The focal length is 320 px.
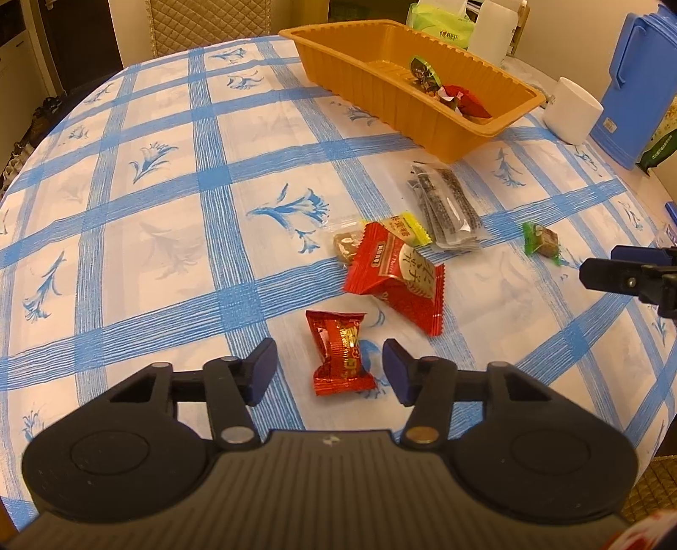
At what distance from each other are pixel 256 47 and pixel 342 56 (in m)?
0.26

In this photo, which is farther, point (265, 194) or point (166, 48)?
point (166, 48)

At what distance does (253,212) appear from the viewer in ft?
0.76

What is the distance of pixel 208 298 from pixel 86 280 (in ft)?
0.36

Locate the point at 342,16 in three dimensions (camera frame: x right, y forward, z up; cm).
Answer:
(5.0, 104.9, 109.0)

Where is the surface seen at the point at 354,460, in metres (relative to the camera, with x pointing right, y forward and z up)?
(0.005, 0.053, -0.037)

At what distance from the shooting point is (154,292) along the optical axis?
191mm

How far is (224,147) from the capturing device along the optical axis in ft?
0.89

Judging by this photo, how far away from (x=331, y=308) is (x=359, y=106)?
24.2 centimetres

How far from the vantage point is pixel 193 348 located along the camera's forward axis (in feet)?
0.57

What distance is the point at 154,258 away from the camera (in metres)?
0.20

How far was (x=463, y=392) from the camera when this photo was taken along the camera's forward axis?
0.283 feet

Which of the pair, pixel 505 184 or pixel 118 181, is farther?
pixel 505 184

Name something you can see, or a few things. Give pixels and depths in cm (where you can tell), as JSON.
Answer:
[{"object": "yellow-ended sweet", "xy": [404, 229], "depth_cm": 21.9}, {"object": "orange tray", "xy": [423, 127], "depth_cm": 26.6}, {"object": "dark clear-wrapped bar", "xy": [444, 203]}, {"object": "small red candy", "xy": [341, 353], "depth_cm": 16.3}, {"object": "bigger red packet", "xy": [398, 277], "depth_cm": 16.7}, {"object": "desk", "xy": [169, 237], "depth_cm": 21.4}]

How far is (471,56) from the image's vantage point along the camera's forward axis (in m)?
0.33

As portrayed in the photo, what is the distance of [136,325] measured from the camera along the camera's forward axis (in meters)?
0.18

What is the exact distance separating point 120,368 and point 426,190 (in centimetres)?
25.2
